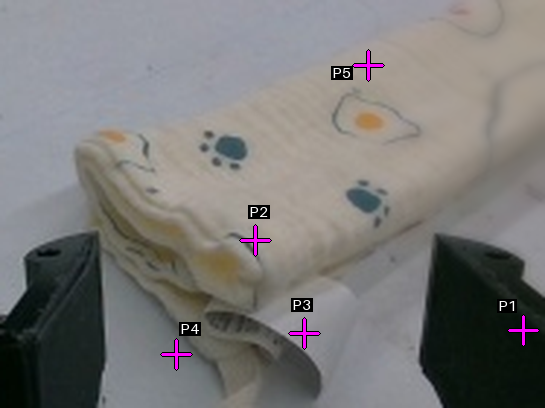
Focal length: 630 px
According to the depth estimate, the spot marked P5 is 0.247 m from the camera.
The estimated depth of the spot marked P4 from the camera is 0.171 m.
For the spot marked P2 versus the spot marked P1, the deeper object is the spot marked P2.
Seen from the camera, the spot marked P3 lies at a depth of 0.161 m.
